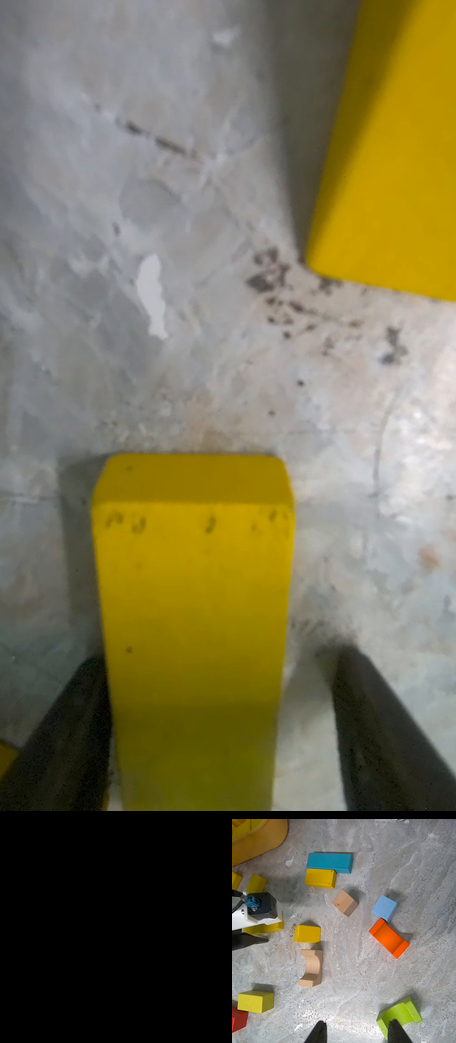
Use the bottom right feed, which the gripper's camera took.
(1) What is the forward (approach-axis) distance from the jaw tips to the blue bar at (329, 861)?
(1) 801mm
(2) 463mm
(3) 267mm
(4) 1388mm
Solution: (3)
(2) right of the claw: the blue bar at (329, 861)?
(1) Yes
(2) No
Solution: (2)
